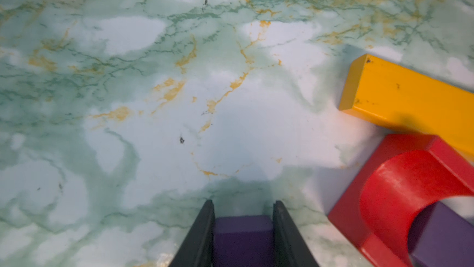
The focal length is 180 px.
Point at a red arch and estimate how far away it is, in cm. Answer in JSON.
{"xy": [394, 180], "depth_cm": 9.2}
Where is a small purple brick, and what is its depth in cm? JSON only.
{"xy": [243, 245], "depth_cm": 8.3}
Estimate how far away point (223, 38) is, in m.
0.112
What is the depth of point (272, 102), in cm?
10.9
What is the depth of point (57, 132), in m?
0.104
